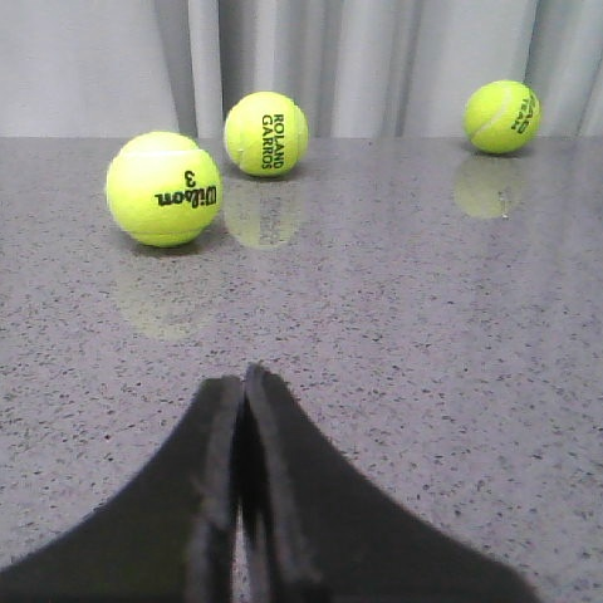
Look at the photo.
the Wilson ball, width
0.067 m
Say the depth of the Wilson ball.
0.342 m
